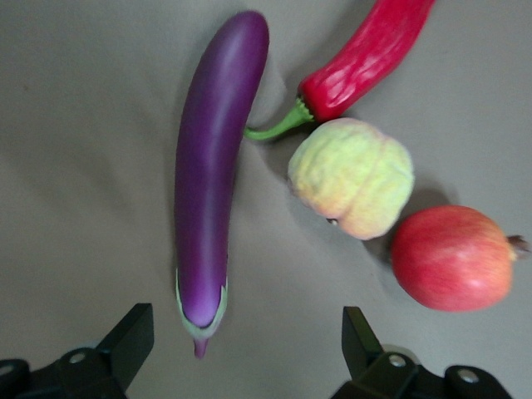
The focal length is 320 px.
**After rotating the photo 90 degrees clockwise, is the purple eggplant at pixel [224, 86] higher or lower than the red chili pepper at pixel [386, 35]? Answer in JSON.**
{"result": "higher"}

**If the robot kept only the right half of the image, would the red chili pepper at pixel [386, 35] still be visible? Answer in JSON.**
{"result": "yes"}

